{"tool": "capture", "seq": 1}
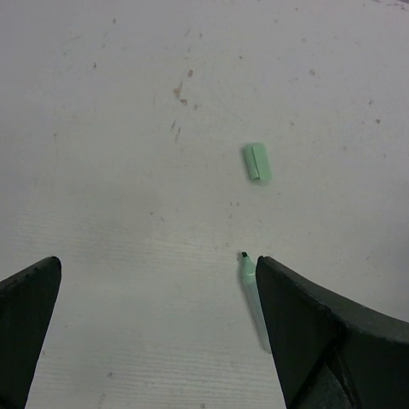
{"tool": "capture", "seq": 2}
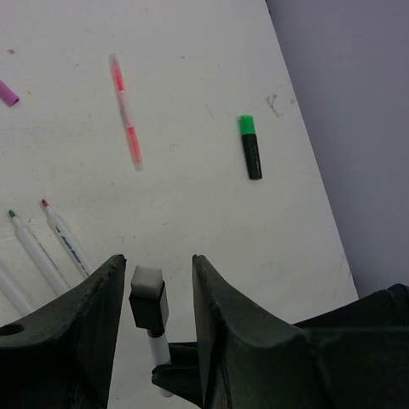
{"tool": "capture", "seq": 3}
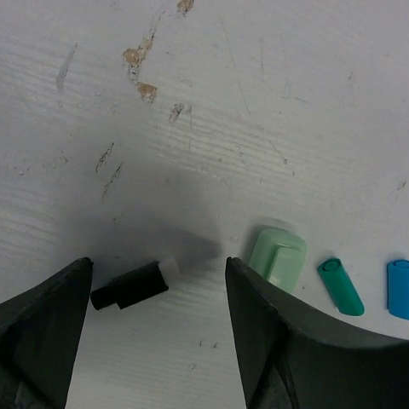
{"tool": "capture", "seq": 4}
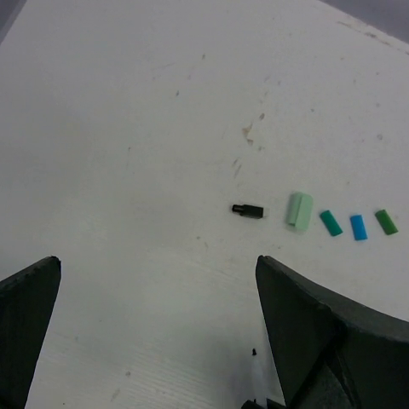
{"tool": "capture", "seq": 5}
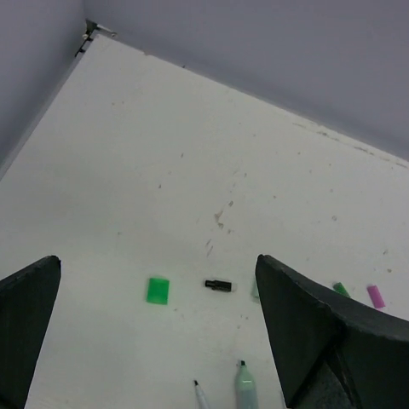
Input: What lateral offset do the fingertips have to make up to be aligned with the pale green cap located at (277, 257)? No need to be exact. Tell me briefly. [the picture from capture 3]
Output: About 52mm to the right, I think.
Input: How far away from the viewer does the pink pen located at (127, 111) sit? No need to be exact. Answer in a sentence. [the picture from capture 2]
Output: I'd estimate 413mm.
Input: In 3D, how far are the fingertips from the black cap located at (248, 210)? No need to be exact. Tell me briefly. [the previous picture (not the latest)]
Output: approx 239mm
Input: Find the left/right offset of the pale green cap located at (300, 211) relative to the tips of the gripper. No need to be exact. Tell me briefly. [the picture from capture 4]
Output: 145mm to the right, roughly.
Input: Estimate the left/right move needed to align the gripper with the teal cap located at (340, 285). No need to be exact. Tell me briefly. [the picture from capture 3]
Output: Best guess: 88mm to the right.
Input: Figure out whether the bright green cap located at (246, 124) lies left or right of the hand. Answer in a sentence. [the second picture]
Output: Pretty sure it's right.
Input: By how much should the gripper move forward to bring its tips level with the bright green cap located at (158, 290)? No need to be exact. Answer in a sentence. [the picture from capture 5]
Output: The bright green cap located at (158, 290) is 123mm ahead.
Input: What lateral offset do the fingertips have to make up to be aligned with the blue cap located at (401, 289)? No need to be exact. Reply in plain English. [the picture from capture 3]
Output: Roughly 125mm to the right for the blue cap located at (401, 289).
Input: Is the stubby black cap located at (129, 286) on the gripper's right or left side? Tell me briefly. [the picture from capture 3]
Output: Left!
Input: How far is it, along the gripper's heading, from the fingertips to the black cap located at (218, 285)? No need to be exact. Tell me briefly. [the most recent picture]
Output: Around 132mm forward.
